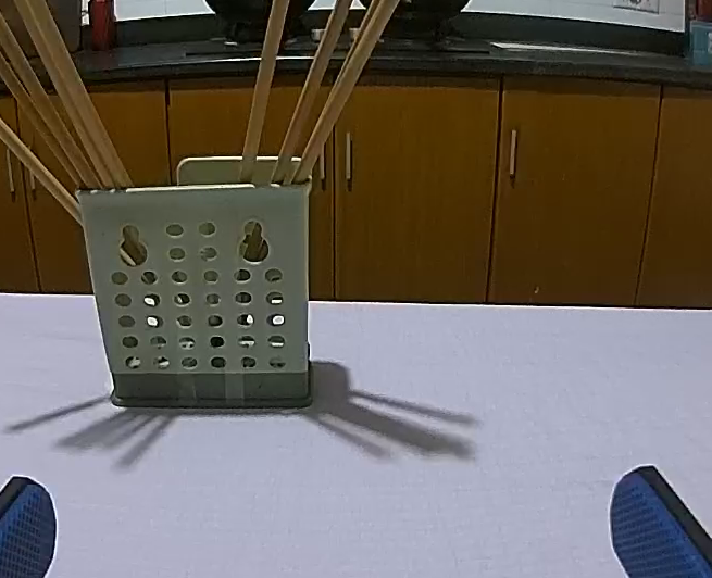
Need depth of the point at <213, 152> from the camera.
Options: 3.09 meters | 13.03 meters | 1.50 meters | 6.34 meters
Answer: 1.50 meters
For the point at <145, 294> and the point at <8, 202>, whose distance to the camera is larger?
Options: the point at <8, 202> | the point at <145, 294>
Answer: the point at <8, 202>
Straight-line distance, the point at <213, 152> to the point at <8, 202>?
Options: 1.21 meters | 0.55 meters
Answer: 0.55 meters
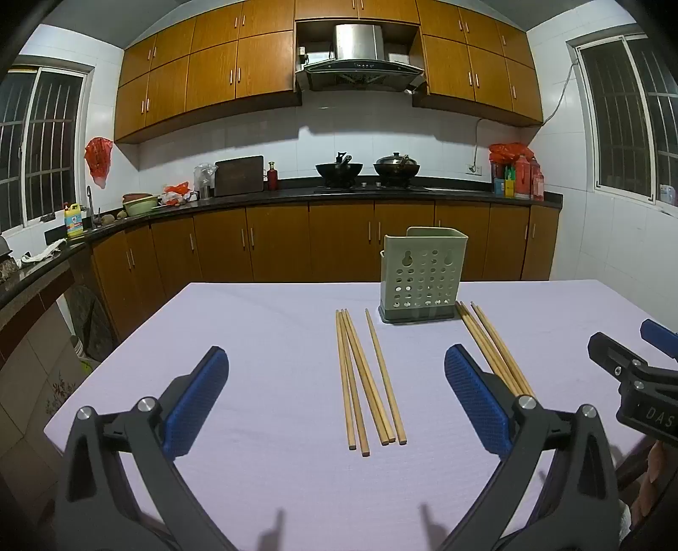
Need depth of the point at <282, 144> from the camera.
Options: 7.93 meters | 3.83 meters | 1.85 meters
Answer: 1.85 meters
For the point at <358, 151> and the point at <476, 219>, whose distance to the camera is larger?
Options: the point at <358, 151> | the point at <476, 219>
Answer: the point at <358, 151>
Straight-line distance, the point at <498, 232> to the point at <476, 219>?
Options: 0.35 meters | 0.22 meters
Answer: 0.22 meters
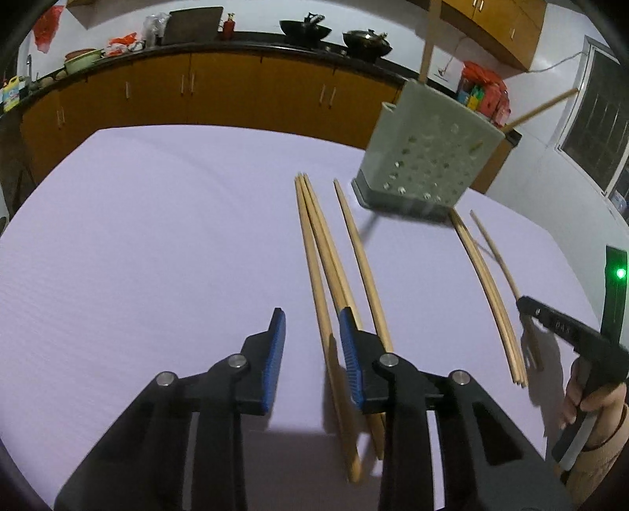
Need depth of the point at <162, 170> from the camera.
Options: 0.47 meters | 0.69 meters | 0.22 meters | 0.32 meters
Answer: 0.22 meters
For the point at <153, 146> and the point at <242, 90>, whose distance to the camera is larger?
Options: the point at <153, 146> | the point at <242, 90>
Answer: the point at <242, 90>
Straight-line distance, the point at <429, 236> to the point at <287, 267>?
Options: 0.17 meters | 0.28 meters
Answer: 0.17 meters
